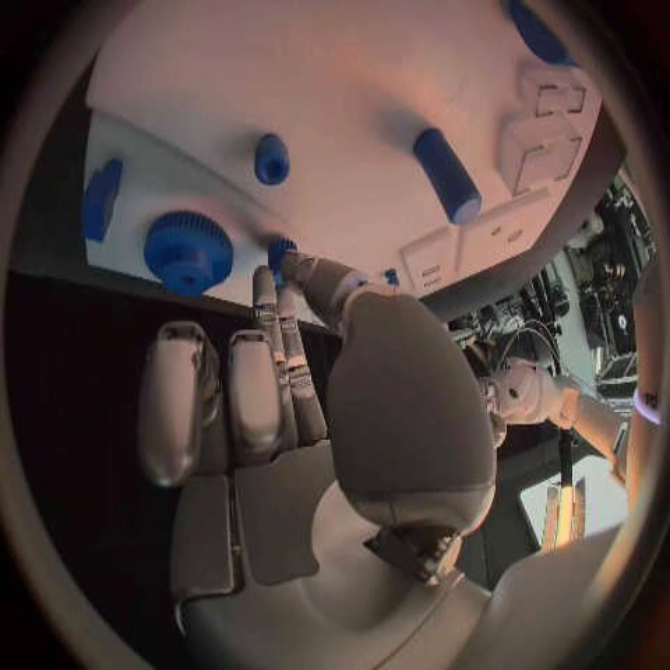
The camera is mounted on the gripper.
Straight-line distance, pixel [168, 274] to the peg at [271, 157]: 4in.
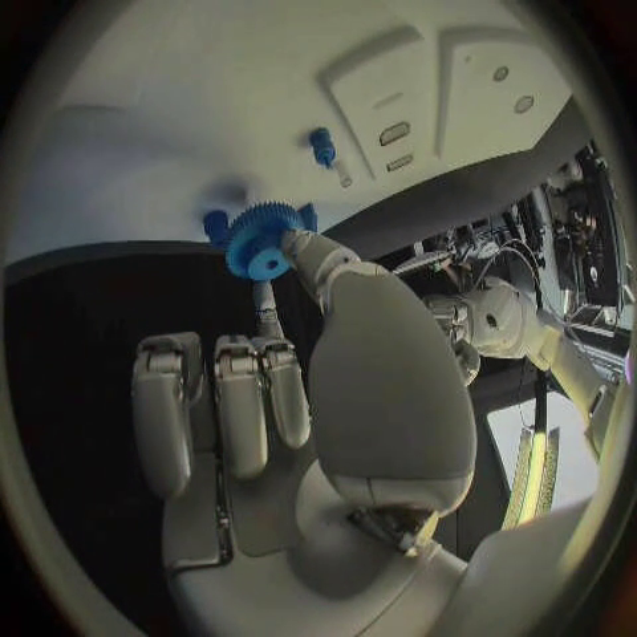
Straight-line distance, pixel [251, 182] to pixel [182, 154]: 2in.
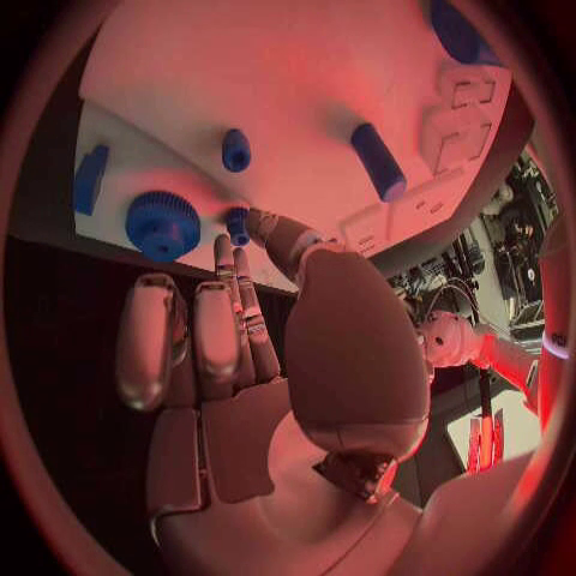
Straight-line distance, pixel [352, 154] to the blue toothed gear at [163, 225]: 5in.
